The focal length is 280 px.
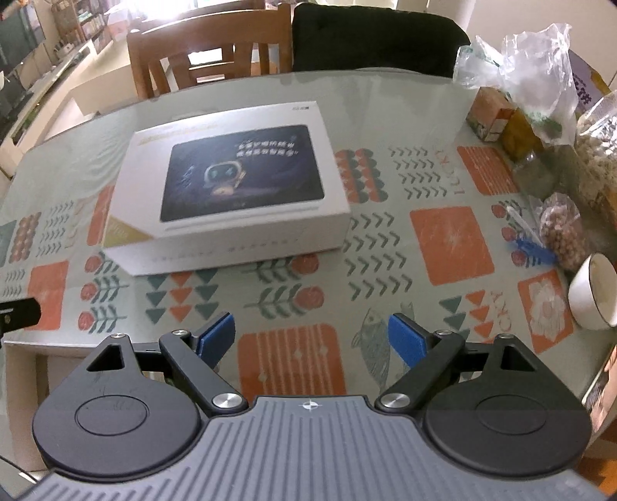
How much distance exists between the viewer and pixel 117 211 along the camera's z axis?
25.3cm

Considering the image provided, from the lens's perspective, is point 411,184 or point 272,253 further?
point 411,184

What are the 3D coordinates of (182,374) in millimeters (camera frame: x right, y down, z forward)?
(-35, 34, 66)

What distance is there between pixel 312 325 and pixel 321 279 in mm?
52

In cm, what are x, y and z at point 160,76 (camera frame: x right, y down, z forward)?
(-51.9, -58.1, 75.0)

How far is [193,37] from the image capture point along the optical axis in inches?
19.65

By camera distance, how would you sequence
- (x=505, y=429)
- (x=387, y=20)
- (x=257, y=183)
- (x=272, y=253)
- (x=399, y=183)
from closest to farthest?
(x=505, y=429) < (x=257, y=183) < (x=272, y=253) < (x=399, y=183) < (x=387, y=20)

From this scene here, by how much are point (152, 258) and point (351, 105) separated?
38.8 centimetres

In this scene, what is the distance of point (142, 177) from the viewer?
27.4 centimetres

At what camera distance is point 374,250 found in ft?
1.058

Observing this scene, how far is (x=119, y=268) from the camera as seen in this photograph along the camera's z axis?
30.0cm

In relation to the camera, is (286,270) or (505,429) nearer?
(505,429)

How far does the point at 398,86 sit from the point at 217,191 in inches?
17.20

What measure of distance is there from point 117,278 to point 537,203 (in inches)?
24.08

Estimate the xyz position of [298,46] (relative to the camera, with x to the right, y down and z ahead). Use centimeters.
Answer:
(-3.1, -44.8, 52.9)

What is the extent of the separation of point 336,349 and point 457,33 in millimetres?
771

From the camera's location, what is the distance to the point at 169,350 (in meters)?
0.077

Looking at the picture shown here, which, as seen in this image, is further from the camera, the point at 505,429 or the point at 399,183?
the point at 399,183

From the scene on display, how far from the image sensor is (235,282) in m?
0.301

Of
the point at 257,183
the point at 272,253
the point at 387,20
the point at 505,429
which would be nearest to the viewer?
the point at 505,429

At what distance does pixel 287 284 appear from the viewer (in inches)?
11.87

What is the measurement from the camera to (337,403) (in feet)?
0.186

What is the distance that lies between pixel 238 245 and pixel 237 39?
1.796 ft
